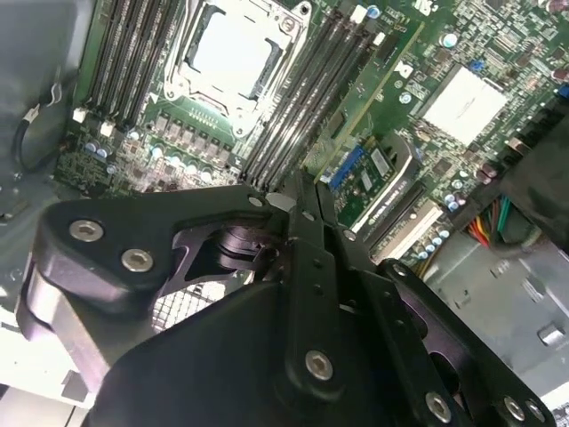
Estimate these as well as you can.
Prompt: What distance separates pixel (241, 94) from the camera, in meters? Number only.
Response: 0.249

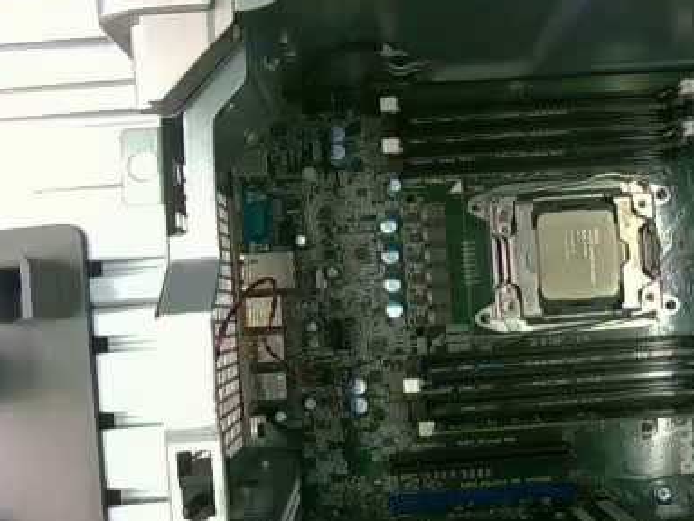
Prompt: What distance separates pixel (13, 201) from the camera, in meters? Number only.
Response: 0.385

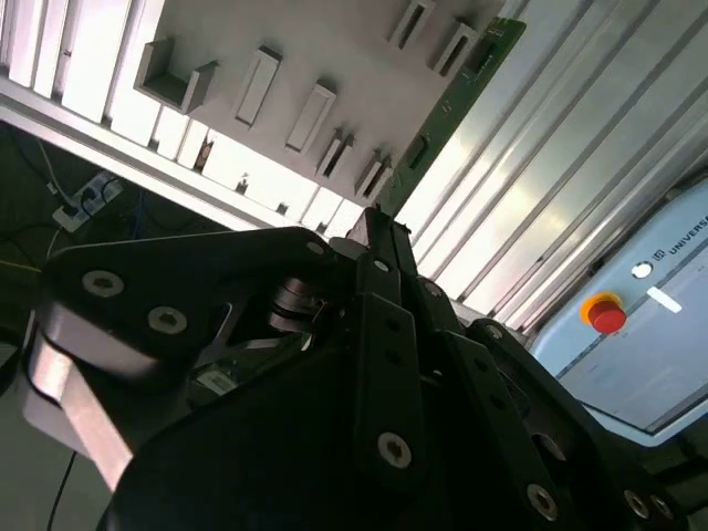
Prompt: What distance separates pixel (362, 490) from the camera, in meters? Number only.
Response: 0.062

